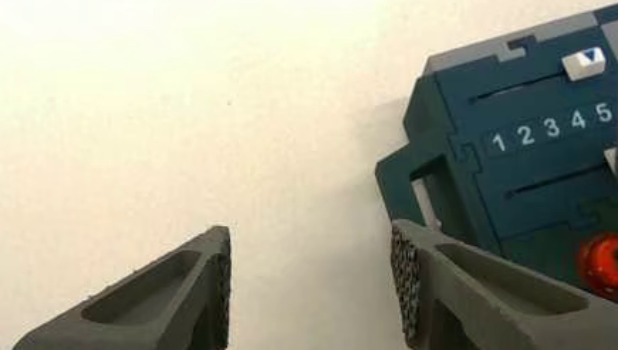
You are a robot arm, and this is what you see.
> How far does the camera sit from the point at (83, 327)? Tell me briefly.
Roughly 86mm.
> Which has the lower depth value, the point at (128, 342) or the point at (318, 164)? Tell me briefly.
The point at (128, 342), by the look of it.
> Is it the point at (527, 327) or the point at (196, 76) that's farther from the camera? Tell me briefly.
Probably the point at (196, 76).
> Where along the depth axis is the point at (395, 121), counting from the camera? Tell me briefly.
435mm or so.
